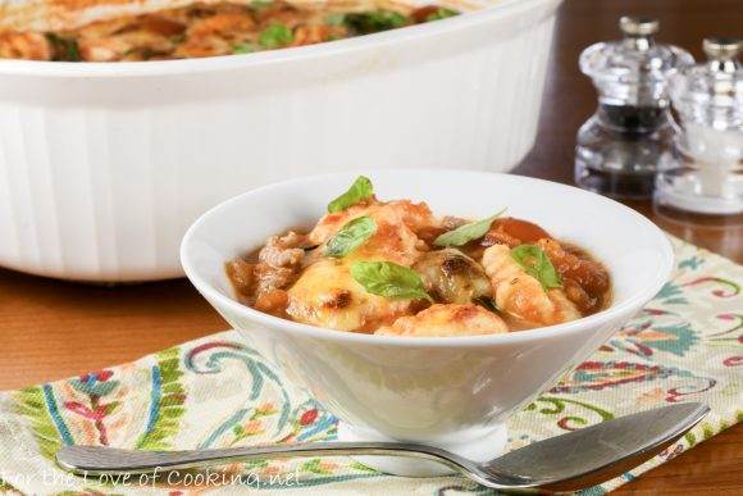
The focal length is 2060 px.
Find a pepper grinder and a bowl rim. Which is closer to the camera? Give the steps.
Pepper grinder: pixel (628, 112), depth ≈ 89.3 cm
Bowl rim: pixel (425, 341), depth ≈ 55.1 cm
Comparison: 55.1 < 89.3
Closer to the camera: bowl rim
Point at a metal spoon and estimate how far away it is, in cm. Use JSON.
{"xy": [497, 474], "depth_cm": 59.1}
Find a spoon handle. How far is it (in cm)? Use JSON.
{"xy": [233, 454], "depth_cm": 59.9}
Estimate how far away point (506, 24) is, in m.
0.778
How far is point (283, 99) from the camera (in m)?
0.727
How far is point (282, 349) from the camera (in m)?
0.577
